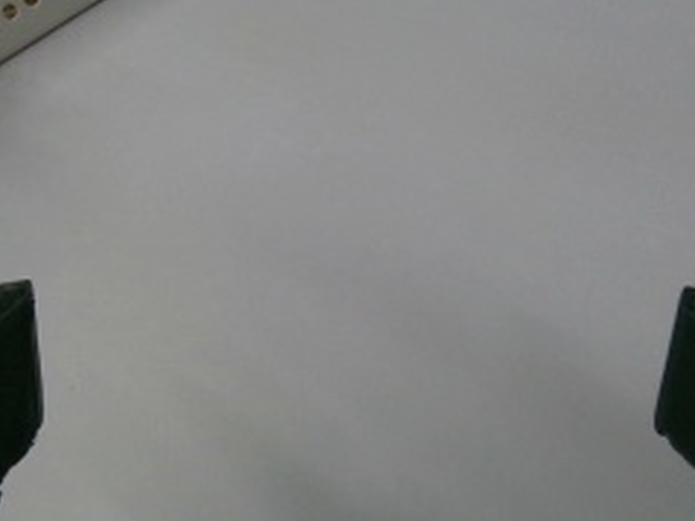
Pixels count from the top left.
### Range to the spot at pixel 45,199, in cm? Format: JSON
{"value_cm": 26.2}

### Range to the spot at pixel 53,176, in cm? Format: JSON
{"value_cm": 27.1}

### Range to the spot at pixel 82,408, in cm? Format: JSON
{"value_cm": 18.9}

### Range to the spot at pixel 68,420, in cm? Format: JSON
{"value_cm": 18.7}

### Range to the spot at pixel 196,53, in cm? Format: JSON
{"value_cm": 31.9}

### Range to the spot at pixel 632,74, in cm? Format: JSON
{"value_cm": 25.0}

